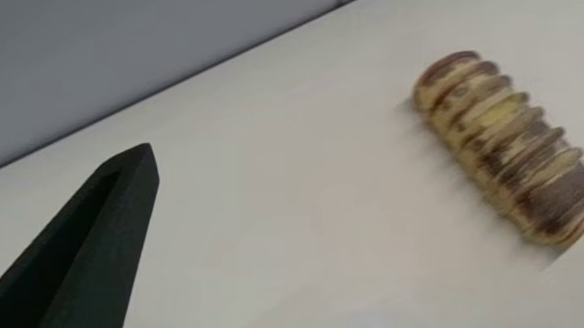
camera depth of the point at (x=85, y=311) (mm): 88
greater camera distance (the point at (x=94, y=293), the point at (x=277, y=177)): point at (x=277, y=177)
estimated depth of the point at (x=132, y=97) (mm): 444
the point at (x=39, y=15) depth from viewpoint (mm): 341
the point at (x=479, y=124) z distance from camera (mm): 412
